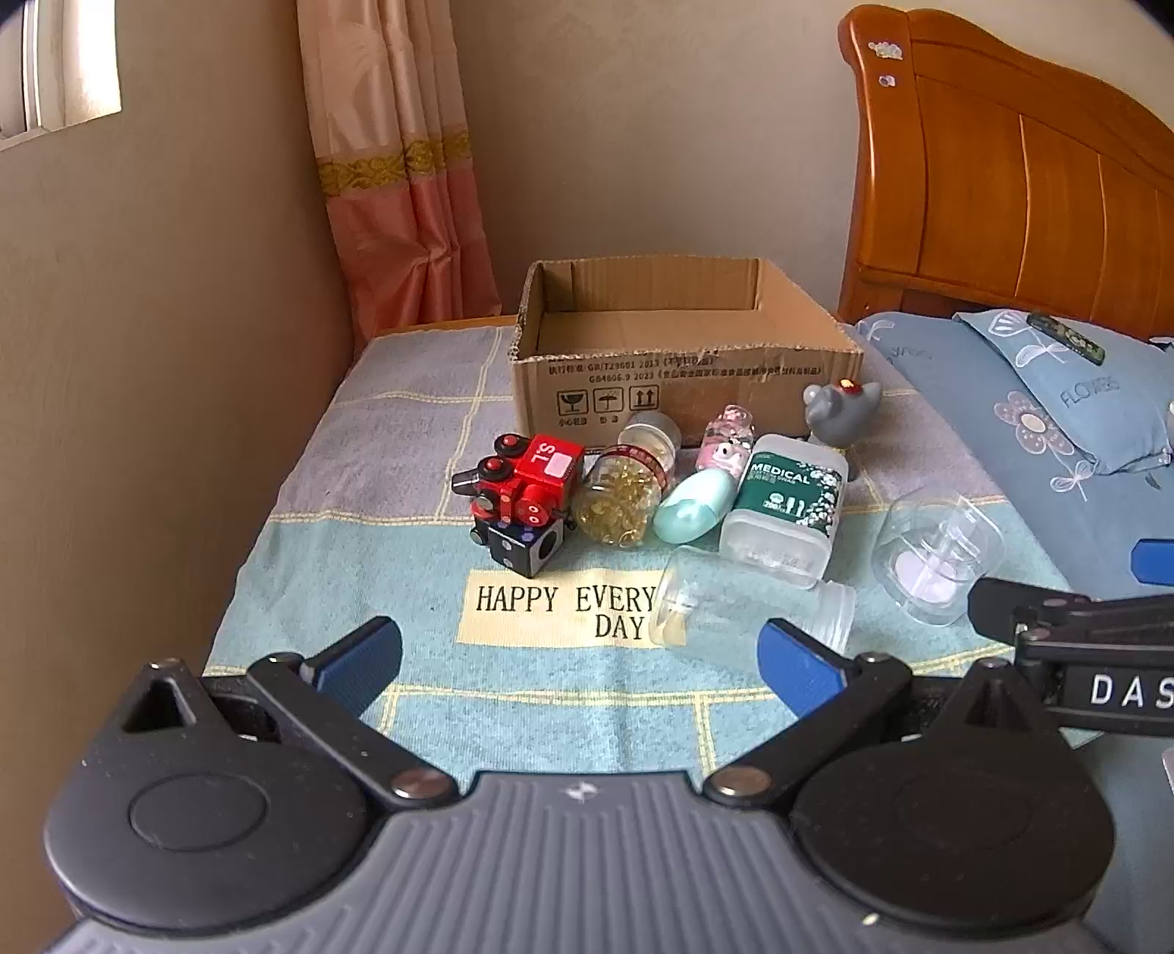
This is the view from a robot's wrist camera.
**Which of the red toy train or the pink vial would come nearer the other if slid leftward in the camera's view?**
the pink vial

**After mirroring the image left-to-right, would the red toy train sit to the right or left of the pink vial?**
right

